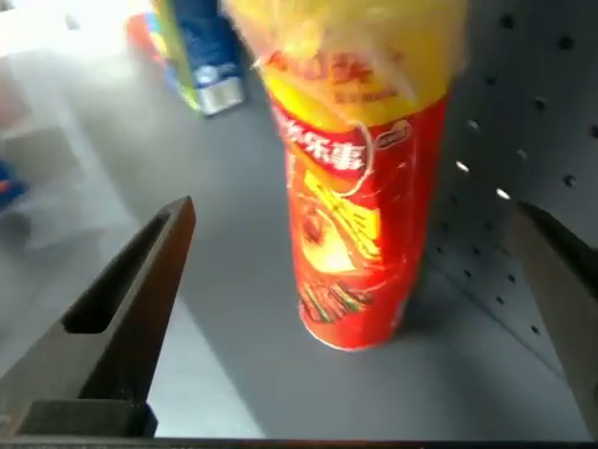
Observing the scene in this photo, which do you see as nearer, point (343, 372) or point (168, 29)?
point (343, 372)

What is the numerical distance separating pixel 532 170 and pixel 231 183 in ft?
0.807

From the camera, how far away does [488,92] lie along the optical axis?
6.84 inches

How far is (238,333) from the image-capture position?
27.2 centimetres

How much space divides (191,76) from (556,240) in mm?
352

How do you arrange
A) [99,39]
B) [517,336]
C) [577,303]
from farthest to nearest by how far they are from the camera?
[99,39]
[517,336]
[577,303]

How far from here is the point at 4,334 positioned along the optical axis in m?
0.286

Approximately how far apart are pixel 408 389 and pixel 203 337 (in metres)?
0.132

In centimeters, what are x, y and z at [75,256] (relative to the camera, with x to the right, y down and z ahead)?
(-16.8, 2.4, 32.3)

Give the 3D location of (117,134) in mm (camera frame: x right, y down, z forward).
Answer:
(-177, -89, 417)

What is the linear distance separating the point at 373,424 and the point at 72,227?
272 millimetres

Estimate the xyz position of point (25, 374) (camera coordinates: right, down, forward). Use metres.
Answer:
(-0.045, 0.025, 0.071)

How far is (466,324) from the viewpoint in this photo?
261 millimetres

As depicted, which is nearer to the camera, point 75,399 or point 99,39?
point 75,399

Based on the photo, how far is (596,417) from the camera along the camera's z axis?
0.080 m

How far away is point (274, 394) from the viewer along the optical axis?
0.245 meters

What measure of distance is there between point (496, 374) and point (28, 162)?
430mm

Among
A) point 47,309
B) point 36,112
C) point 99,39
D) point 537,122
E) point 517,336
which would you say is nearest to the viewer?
point 537,122

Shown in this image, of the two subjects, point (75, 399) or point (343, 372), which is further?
point (343, 372)

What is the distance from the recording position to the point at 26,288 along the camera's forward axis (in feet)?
1.014

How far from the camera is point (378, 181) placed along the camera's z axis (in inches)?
5.41

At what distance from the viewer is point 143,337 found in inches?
3.53

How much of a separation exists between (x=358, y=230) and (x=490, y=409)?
0.152m
